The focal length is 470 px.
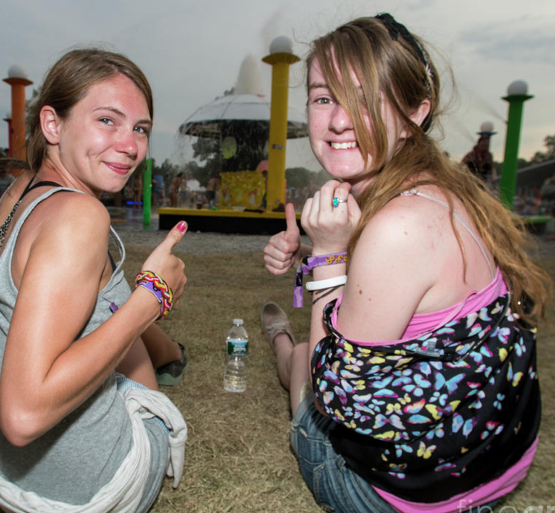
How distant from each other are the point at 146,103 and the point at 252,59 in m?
22.2

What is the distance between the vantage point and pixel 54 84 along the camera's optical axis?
4.79 ft

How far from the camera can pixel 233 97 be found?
16547 millimetres

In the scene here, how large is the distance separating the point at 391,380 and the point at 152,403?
0.75m

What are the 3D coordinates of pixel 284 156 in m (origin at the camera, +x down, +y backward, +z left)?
(-2.55, -12.23, -0.17)

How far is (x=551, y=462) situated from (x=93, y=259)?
211 centimetres

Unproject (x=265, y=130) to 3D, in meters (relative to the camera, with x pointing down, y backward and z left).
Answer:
(-4.57, -17.36, 0.44)

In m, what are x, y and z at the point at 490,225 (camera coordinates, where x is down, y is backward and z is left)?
(-0.08, -1.33, -0.59)

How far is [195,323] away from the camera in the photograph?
3648 millimetres

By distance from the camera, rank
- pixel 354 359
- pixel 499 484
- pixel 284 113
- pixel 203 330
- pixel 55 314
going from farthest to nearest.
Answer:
pixel 284 113
pixel 203 330
pixel 499 484
pixel 354 359
pixel 55 314

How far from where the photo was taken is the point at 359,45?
54.4 inches

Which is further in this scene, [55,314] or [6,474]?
[6,474]

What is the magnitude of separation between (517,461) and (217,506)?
101 cm

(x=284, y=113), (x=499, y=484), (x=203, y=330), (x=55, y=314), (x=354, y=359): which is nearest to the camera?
(x=55, y=314)

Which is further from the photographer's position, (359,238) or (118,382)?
(118,382)

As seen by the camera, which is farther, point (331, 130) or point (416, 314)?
point (331, 130)

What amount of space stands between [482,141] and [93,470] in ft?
31.5

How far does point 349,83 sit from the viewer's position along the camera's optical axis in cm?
138

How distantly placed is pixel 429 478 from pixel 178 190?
1510 cm

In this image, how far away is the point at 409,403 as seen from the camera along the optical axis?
121 cm

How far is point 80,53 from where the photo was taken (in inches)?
58.6

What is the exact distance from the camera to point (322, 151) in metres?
1.56

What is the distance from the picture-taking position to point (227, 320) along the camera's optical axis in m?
3.75
